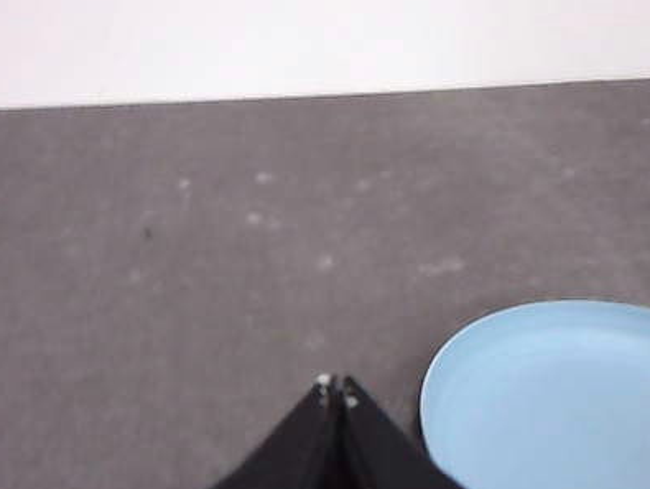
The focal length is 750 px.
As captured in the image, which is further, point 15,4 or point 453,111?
point 453,111

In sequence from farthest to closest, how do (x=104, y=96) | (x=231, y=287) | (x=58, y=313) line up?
(x=104, y=96) → (x=231, y=287) → (x=58, y=313)

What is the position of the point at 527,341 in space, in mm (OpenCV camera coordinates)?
(113, 54, 414)

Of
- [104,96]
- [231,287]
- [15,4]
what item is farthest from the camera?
[104,96]

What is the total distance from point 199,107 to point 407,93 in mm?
226

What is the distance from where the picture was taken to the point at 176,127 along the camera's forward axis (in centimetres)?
71.4

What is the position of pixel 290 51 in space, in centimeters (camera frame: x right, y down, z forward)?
(-3.6, -20.0, 77.8)

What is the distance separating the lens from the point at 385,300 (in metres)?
0.468

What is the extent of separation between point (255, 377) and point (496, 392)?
0.127 meters

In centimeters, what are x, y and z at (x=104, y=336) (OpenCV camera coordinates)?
(-12.5, 5.3, 42.8)

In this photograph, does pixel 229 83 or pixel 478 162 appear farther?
pixel 229 83

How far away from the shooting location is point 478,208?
581mm

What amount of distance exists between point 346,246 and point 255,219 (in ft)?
0.245

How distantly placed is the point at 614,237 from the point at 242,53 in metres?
0.417

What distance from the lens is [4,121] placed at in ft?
2.347

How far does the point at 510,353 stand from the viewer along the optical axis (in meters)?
0.407

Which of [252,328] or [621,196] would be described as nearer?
[252,328]

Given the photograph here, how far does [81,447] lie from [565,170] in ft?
1.524

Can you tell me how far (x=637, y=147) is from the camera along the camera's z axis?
695 millimetres

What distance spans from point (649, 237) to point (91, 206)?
41.5 cm

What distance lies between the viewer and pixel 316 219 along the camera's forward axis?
0.558 m

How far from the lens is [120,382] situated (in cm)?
39.4

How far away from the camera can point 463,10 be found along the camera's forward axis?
79.6 centimetres
